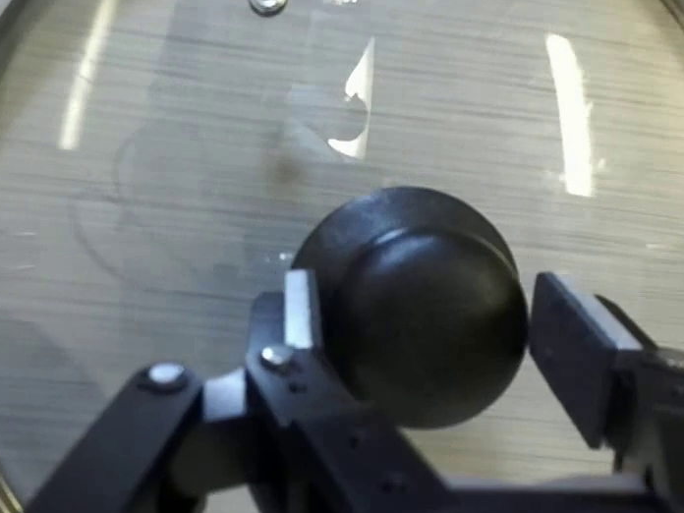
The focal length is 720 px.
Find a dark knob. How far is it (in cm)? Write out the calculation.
Position in the image: (425, 333)
Endpoints: (375, 191), (464, 421)
Size in pixels = √((464 - 375)² + (421 - 191)²) = 247 px
Physical size ≈ 5.9 cm
Depth = focal length · physical size / size in pixels = 720 · 5.9 / 247 = 17.2 cm
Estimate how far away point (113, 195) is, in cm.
19.7
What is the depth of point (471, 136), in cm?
20.6
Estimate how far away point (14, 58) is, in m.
0.191
